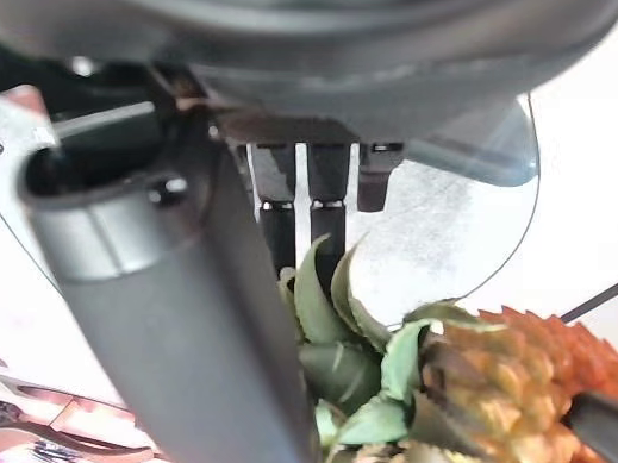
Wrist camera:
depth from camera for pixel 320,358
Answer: 12.6cm.
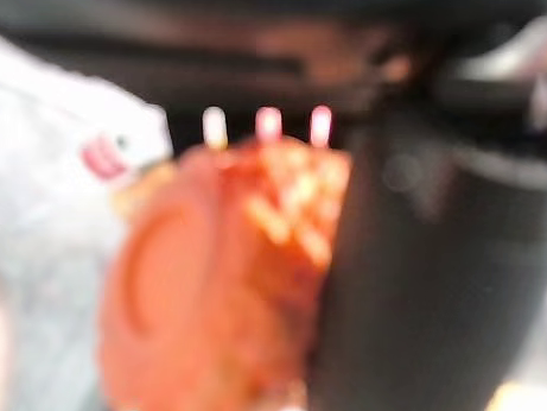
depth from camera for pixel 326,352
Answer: 6.8cm.
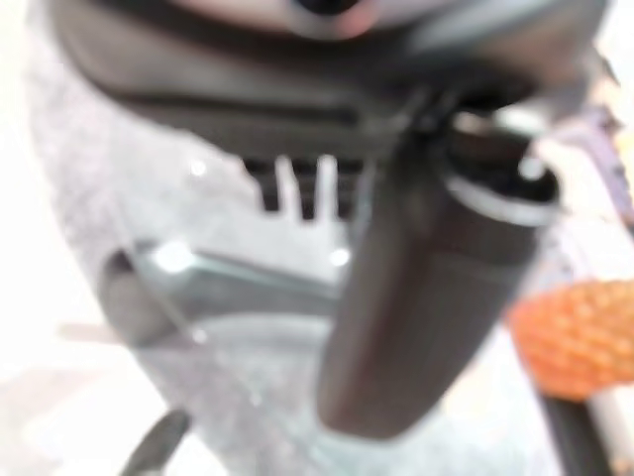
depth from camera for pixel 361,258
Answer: 6.4cm.
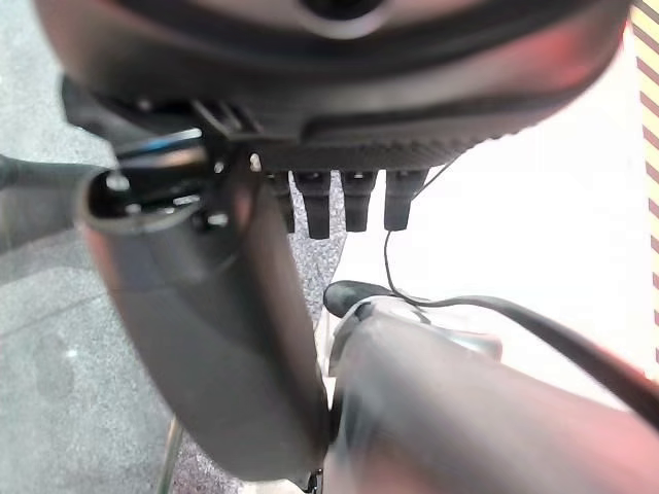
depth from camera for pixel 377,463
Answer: 9.0cm.
